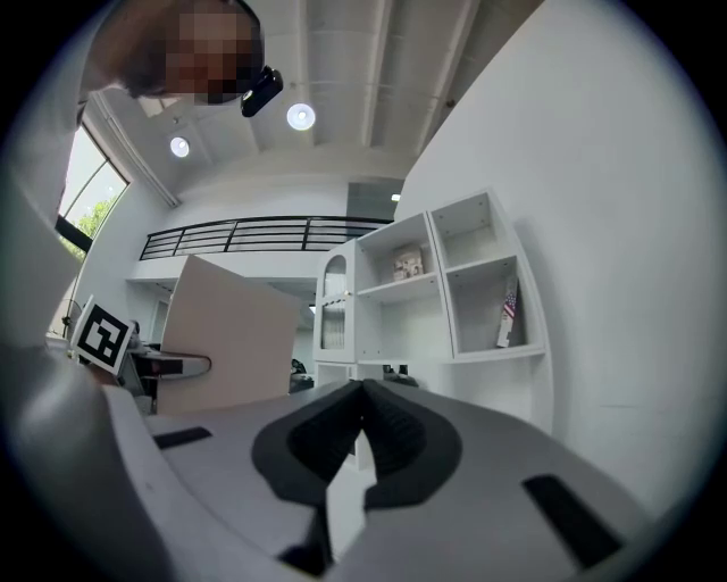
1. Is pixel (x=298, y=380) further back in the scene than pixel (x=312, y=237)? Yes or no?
No.
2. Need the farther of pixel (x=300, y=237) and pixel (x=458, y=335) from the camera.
Pixel (x=300, y=237).
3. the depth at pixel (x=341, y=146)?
3.69 m.
